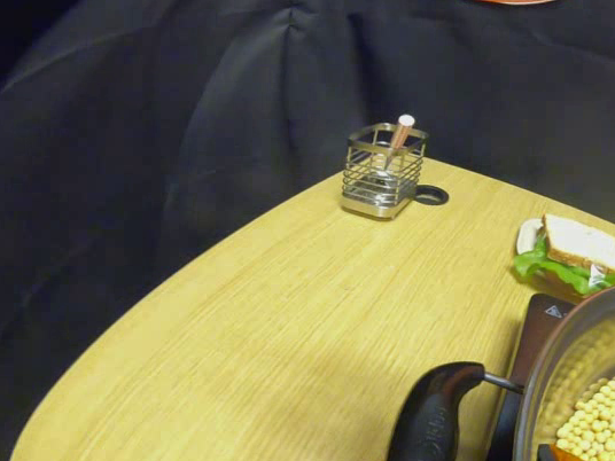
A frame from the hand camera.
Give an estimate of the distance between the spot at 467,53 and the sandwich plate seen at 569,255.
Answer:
45.0 centimeters
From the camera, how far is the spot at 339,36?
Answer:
65.8 centimeters
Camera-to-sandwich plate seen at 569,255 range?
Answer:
33.0 centimeters
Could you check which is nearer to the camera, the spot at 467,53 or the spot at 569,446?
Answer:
the spot at 569,446
